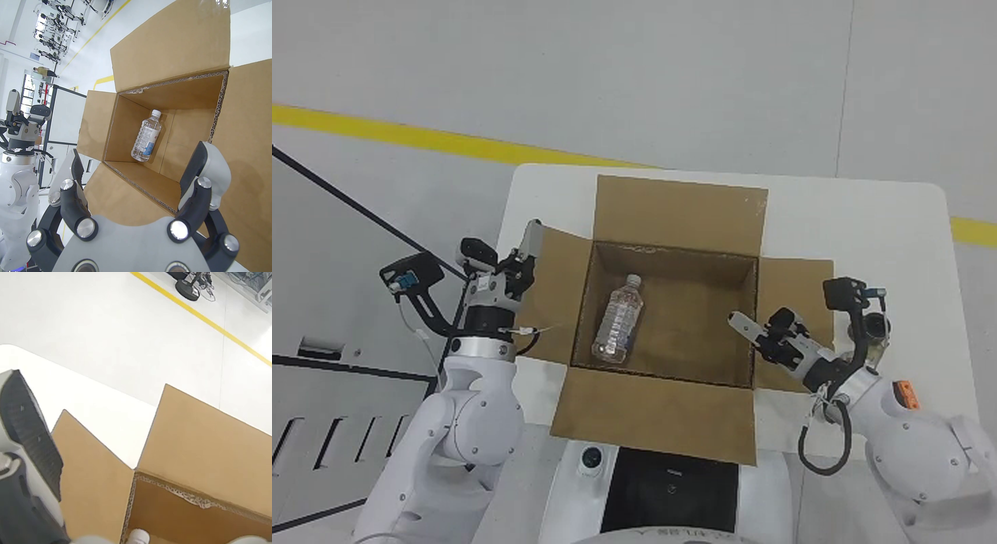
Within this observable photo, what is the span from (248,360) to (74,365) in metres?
1.66

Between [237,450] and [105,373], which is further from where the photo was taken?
[105,373]

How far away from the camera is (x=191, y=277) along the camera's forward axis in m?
2.78

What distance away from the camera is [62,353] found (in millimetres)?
1558

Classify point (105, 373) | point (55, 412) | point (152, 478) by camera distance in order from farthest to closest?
1. point (105, 373)
2. point (55, 412)
3. point (152, 478)

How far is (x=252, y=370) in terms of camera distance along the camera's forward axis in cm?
237.6

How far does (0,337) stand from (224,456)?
4.536 ft

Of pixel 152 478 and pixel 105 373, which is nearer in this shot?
pixel 152 478

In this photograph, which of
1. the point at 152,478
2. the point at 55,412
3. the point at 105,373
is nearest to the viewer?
the point at 152,478

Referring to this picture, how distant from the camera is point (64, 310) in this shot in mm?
1736

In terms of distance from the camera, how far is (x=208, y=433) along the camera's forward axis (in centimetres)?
39.0

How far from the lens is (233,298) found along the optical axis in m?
3.16

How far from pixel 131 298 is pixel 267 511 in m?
2.02

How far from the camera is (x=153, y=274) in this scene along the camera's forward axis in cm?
249.7

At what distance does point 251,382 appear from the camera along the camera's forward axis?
7.360 feet

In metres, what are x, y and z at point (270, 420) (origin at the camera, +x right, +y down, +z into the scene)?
(1.036, 0.106, 2.060)

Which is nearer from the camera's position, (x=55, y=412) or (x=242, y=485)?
(x=242, y=485)

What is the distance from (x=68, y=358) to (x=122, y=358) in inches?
12.99

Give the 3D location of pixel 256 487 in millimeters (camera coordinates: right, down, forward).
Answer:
(170, 113, 384)

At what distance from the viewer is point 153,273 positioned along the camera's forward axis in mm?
2510

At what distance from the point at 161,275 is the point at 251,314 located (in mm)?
1275

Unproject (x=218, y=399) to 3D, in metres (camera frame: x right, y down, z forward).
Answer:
(0.579, -0.060, 1.928)

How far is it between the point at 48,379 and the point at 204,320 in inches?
86.37
